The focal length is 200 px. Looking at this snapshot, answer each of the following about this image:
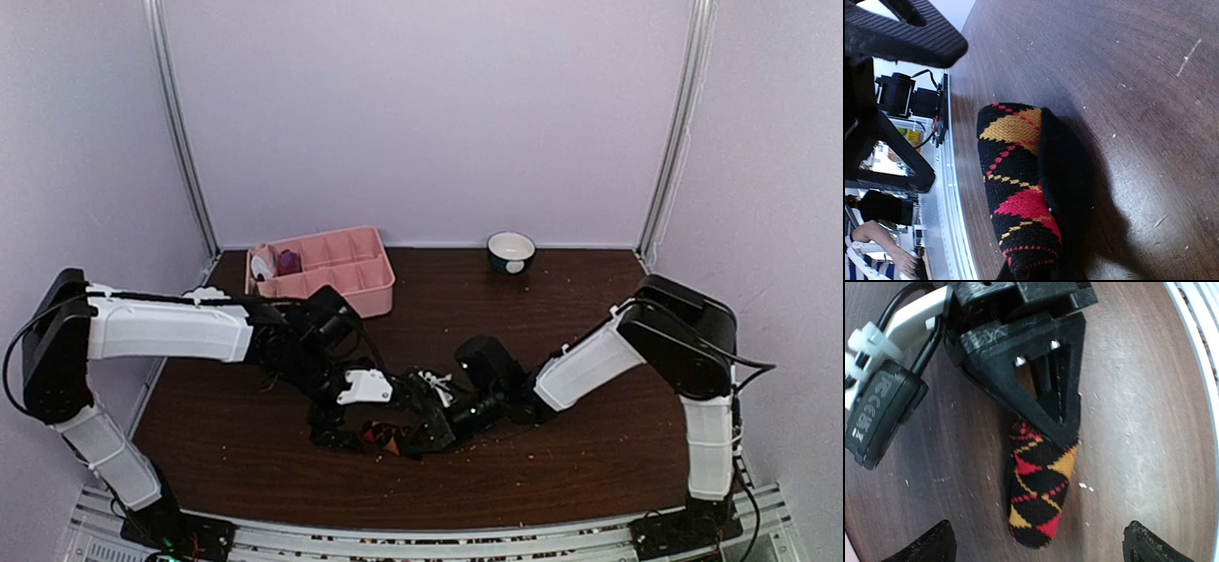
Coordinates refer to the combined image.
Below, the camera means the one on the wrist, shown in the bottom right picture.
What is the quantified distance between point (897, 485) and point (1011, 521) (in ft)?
0.424

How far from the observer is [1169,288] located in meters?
0.145

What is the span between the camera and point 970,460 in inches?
6.23

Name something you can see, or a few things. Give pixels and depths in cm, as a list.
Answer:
- black argyle sock (1041,490): 11.5 cm

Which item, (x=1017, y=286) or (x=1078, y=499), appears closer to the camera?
(x=1017, y=286)

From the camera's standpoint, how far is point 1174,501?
0.130m

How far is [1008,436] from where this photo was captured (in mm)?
155

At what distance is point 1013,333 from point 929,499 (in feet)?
0.517

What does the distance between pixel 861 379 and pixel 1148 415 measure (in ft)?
0.588

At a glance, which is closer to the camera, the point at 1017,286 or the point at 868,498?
the point at 1017,286

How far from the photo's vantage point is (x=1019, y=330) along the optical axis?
0.087 metres

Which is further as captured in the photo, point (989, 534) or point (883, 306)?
point (883, 306)

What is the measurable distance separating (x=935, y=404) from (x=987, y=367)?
106 mm

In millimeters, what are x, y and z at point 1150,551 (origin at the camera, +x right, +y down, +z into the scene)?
(49, 53, 62)

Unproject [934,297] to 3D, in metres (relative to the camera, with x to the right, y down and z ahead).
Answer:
(-0.045, -0.057, 0.075)

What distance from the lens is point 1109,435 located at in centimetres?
14.4

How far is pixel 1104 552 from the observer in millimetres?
135

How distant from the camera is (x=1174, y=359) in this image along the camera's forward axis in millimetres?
140
